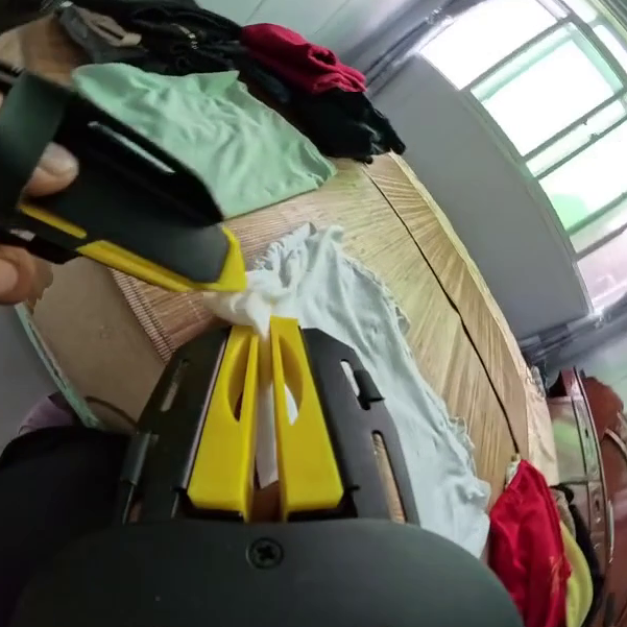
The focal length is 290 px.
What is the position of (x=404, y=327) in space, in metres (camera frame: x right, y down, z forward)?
(0.197, 0.027, 0.620)

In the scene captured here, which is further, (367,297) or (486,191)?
(486,191)

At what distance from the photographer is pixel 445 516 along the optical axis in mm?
461

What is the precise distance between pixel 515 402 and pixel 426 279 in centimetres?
99.1

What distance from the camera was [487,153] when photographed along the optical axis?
7.604ft

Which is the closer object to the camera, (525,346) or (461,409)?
(461,409)

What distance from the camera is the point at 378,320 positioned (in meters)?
0.54

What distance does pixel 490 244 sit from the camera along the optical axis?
8.504 ft

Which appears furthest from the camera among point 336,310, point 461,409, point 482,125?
point 482,125

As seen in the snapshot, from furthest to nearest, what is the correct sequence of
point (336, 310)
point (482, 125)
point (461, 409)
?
point (482, 125), point (461, 409), point (336, 310)

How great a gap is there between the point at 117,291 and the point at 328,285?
317 millimetres

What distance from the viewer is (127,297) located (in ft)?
0.88

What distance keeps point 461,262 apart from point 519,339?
1736 mm

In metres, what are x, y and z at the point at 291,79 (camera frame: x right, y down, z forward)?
(-0.041, -0.742, 0.764)

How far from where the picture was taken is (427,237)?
124.4 cm

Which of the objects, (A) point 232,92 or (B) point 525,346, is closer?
(A) point 232,92

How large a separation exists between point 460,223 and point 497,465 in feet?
7.99

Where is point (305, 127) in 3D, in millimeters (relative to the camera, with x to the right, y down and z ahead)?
(-9, -600, 846)

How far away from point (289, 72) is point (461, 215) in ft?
7.94

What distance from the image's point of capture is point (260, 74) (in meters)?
0.78

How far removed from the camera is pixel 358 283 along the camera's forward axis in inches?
21.74

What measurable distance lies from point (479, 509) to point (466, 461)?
0.14m

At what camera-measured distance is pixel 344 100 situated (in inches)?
31.72
